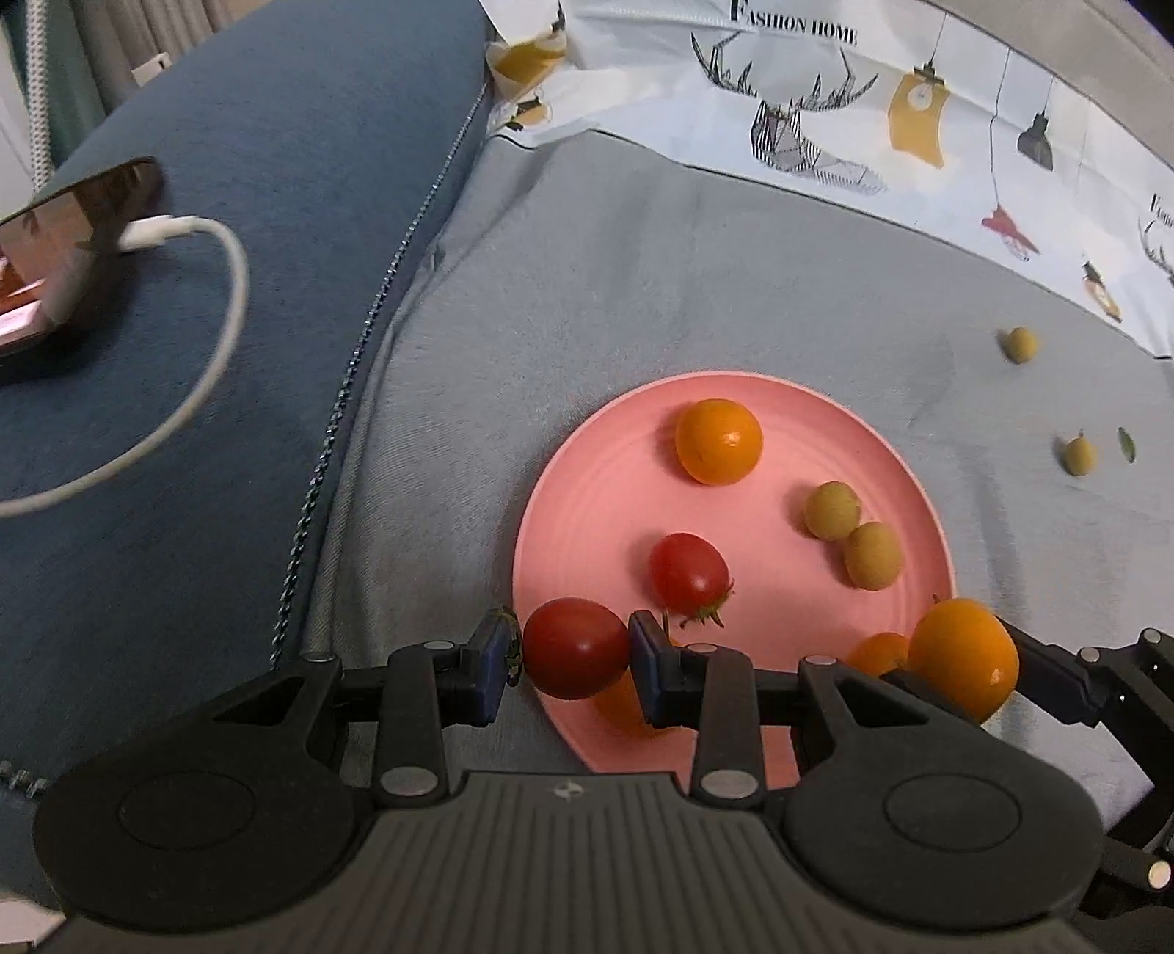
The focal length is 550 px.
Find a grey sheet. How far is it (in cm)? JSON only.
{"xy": [588, 266], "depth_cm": 29.9}
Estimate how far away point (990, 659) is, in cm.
11.9
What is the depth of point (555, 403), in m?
0.257
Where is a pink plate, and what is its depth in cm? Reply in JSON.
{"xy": [613, 488], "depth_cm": 23.8}
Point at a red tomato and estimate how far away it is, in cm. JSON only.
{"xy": [572, 641], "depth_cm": 13.0}
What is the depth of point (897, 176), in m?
0.370
